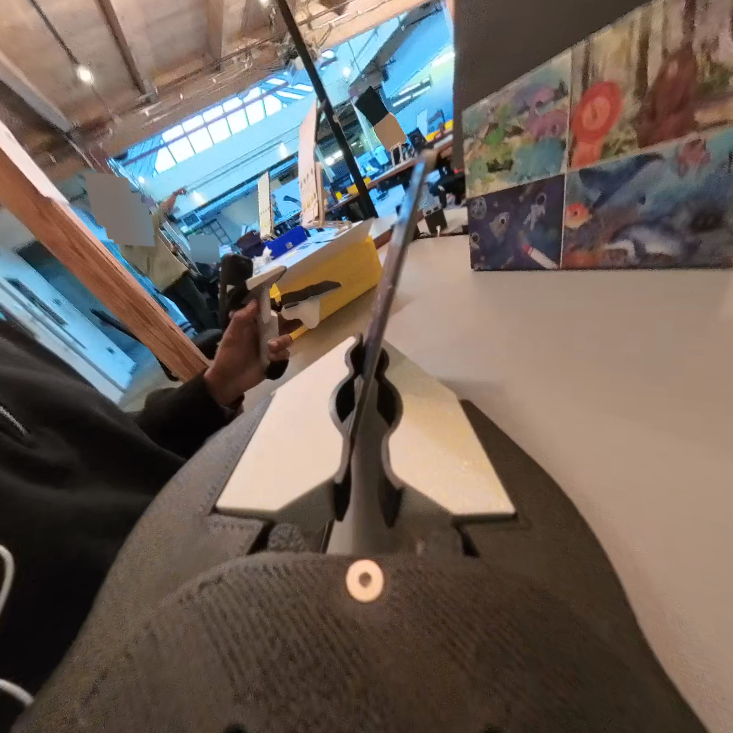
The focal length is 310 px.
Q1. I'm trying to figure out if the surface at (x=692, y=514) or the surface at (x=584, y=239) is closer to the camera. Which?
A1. The surface at (x=692, y=514)

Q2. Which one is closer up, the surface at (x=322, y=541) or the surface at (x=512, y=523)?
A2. The surface at (x=512, y=523)

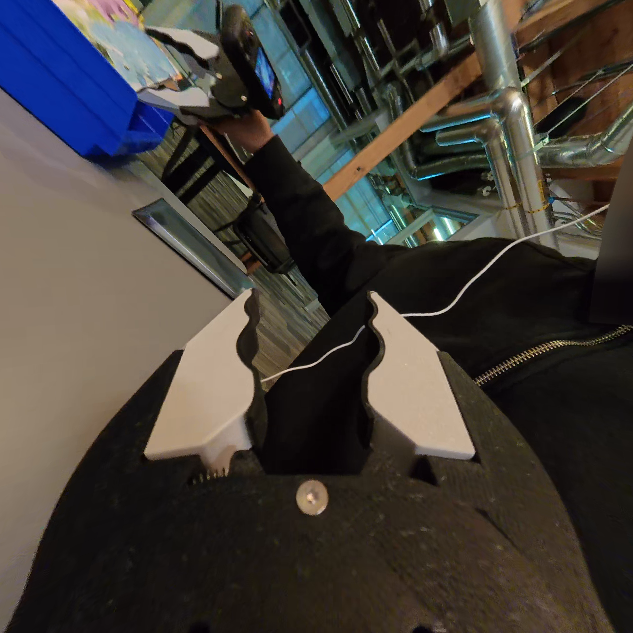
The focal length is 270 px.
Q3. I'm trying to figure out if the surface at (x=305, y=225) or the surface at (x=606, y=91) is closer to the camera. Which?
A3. The surface at (x=305, y=225)

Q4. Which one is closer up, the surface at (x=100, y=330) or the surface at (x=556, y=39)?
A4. The surface at (x=100, y=330)

